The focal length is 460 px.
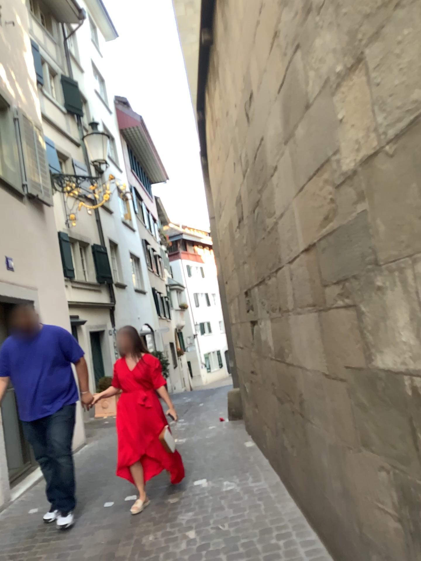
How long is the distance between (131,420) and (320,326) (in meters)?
2.50

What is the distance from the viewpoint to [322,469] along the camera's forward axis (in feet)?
7.82

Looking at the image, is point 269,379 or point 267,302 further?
point 269,379

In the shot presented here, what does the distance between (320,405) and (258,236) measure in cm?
149

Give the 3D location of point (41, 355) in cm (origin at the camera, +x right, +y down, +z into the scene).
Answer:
(-140, 67, 386)

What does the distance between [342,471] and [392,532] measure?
1.46ft

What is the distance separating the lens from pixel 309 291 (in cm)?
230

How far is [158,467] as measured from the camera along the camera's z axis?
4.12m

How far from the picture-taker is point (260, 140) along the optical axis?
9.66ft

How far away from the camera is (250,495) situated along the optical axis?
3.56 meters

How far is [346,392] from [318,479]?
31.9 inches

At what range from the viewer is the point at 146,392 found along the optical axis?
4.15 metres

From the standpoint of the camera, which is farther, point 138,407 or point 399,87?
point 138,407

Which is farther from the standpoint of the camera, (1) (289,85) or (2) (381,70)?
(1) (289,85)

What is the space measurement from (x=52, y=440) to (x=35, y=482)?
1.30m

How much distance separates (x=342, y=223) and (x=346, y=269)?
0.18m

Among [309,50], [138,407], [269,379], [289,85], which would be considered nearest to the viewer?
[309,50]

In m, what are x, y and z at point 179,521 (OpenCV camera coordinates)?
(-0.21, 1.79, 3.35)

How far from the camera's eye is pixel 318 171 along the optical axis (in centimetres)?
194

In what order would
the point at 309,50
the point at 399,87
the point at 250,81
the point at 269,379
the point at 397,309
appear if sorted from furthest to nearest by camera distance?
the point at 269,379, the point at 250,81, the point at 309,50, the point at 397,309, the point at 399,87

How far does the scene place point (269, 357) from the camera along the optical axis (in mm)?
3615

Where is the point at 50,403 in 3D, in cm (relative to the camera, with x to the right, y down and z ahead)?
(-133, 107, 385)

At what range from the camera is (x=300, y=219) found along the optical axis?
2283mm
